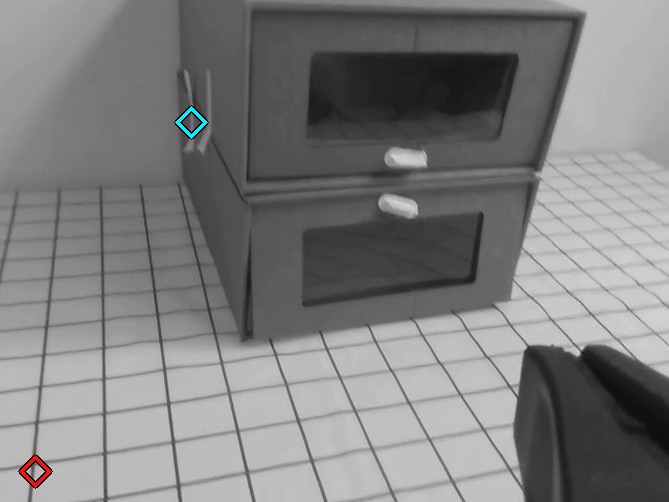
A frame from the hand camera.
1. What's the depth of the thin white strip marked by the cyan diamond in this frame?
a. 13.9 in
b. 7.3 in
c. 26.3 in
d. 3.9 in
c. 26.3 in
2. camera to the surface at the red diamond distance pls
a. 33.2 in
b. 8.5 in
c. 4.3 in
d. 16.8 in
d. 16.8 in
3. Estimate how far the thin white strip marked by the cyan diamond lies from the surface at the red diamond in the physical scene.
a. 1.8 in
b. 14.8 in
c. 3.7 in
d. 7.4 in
b. 14.8 in
